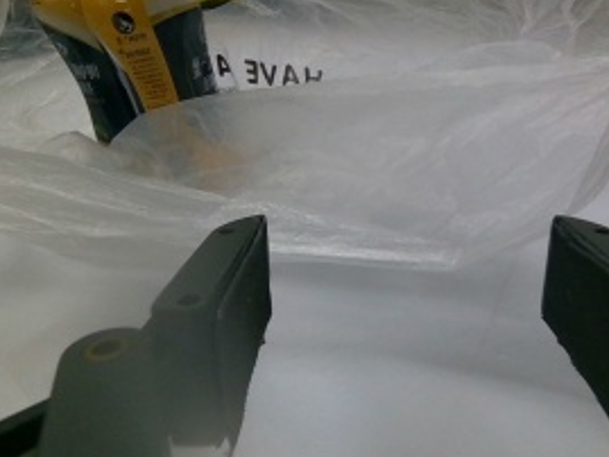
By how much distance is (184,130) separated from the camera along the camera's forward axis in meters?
0.294

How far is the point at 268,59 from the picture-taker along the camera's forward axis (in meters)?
0.312

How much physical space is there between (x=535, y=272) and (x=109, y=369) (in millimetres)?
207

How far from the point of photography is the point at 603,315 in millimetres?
75

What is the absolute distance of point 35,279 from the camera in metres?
0.292

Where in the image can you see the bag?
(429, 161)

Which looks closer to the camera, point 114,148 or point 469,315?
point 469,315

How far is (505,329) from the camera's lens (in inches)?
7.99

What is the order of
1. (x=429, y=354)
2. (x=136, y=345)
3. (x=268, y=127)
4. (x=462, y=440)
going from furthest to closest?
(x=268, y=127) → (x=429, y=354) → (x=462, y=440) → (x=136, y=345)

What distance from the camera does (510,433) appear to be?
16.6 centimetres

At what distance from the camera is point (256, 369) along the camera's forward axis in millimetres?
212

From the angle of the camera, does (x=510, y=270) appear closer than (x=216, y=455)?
No

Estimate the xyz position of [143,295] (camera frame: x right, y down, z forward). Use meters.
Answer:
(-0.081, 0.034, 0.263)

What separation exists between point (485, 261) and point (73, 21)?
261mm

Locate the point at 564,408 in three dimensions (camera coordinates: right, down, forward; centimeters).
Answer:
(9.5, 6.6, 16.9)

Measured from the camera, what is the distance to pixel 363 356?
0.678ft

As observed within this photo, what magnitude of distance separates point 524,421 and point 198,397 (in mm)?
139
